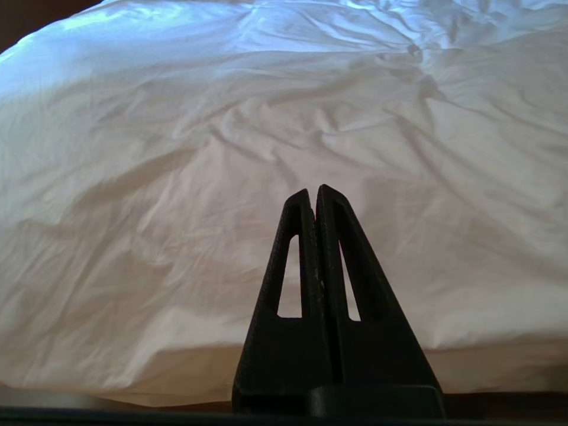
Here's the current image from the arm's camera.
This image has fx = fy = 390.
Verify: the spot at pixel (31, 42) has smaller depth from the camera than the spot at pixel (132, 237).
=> No
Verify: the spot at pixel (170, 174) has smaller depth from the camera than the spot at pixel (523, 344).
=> No
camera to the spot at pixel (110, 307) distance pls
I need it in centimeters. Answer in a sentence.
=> It's roughly 34.2cm from the lens.
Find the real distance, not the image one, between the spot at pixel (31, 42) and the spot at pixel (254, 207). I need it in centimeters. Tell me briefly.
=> Roughly 52.4cm.
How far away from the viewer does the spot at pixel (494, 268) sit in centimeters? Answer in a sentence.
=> The camera is 32.2cm from the spot at pixel (494, 268).
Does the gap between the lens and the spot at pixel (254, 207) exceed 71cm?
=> No
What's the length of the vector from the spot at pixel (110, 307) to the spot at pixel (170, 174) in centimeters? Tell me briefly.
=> About 13.3cm, straight-line.
